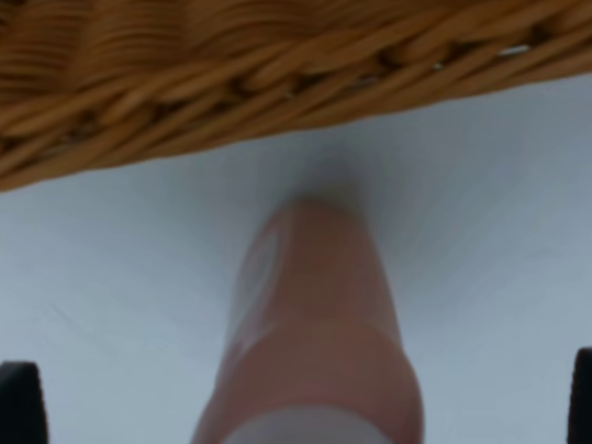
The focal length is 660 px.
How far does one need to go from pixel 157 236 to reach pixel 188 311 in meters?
0.024

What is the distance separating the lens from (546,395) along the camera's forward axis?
20.4cm

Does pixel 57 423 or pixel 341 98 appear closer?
pixel 341 98

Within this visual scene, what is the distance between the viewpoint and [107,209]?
0.622 ft

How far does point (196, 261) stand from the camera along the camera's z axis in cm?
19.3

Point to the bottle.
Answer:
(313, 339)

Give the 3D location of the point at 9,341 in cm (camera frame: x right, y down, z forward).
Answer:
(-8.5, 3.5, 19.6)

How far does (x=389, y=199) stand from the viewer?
19.1cm

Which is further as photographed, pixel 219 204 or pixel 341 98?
pixel 219 204

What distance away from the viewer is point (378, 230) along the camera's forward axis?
19.3 centimetres

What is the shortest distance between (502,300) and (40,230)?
0.136 metres

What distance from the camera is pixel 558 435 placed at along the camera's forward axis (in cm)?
20.7

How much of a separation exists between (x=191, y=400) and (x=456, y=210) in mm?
97

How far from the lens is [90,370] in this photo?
19.8 cm

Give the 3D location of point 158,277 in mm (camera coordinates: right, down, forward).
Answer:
(-40, 16, 194)

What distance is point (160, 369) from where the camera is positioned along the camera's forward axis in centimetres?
19.9

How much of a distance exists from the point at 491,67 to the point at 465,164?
0.066 metres
